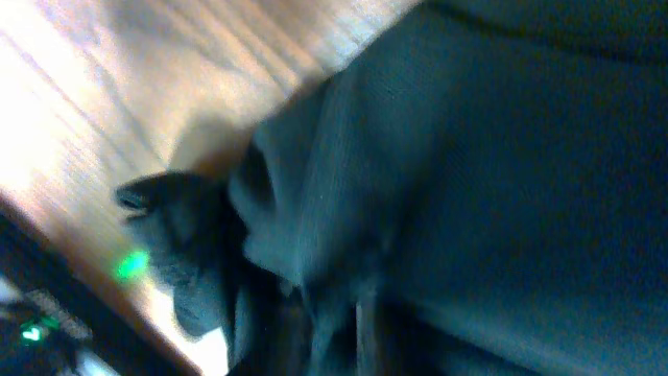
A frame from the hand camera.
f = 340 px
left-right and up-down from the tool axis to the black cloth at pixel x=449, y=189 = 40 millimeters to the right and 22 millimeters up.
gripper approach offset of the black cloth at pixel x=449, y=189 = 33 millimeters.
